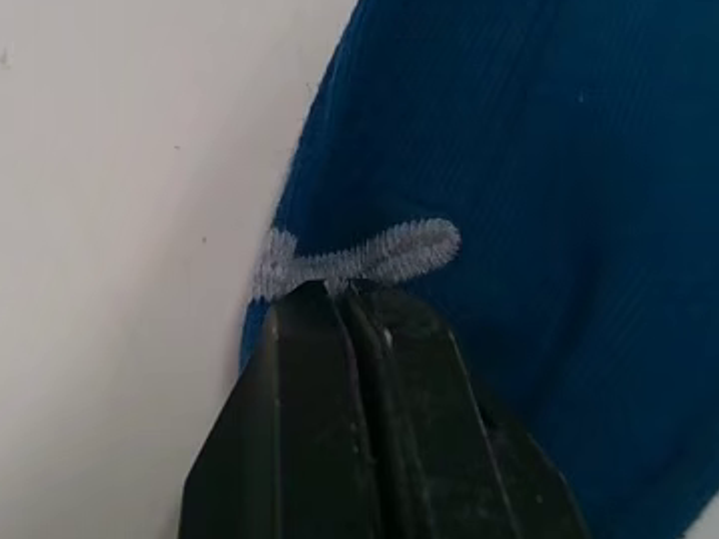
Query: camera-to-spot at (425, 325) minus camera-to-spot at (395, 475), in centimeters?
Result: 2 centimetres farther.
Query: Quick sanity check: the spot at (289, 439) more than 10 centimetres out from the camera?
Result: No.
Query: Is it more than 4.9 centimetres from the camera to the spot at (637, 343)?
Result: Yes.
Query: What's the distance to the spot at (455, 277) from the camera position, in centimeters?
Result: Close to 10 centimetres.
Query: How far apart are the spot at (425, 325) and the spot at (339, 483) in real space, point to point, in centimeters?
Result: I get 3 centimetres.
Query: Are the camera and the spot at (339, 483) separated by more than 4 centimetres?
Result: Yes.
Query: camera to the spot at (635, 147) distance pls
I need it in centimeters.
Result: 11 centimetres from the camera.
